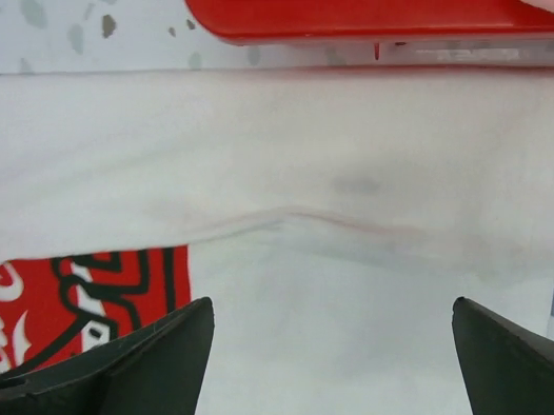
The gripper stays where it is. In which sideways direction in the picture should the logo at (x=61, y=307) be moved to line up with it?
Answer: right
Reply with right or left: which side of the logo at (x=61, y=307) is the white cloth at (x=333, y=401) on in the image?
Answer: right
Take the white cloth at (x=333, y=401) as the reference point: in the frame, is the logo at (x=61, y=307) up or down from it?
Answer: up
